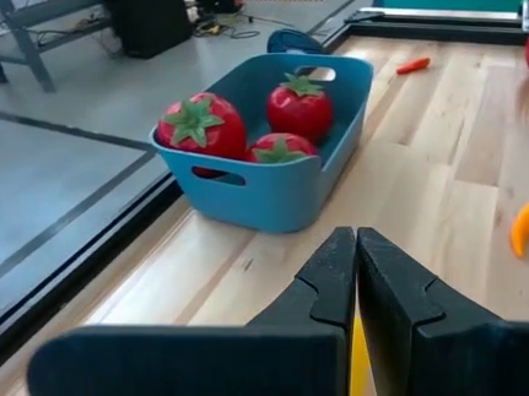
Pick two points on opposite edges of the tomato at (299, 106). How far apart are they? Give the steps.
Real size ≈ 6.5 cm
Edges: (269, 98), (331, 115)
Size in pixels = √((331 - 269)² + (115 - 98)²) = 64 px
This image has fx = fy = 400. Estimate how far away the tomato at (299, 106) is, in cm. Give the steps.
Distance from the camera = focal length × real size / size in pixels = 400 × 6.5 / 64 = 40.6 cm
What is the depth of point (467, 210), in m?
0.334
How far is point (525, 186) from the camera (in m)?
0.352
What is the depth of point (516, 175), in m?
0.365
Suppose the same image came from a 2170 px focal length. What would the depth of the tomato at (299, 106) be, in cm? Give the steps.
Distance from the camera = focal length × real size / size in pixels = 2170 × 6.5 / 64 = 220.4 cm
